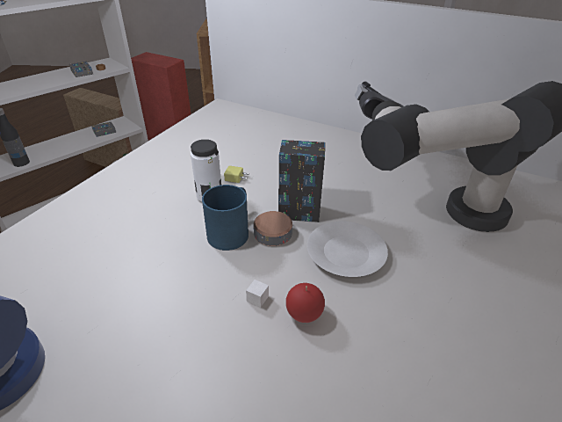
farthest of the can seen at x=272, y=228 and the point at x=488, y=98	point at x=488, y=98
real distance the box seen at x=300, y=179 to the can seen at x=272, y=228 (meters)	0.12
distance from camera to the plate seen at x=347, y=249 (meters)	0.87
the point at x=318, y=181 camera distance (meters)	0.88
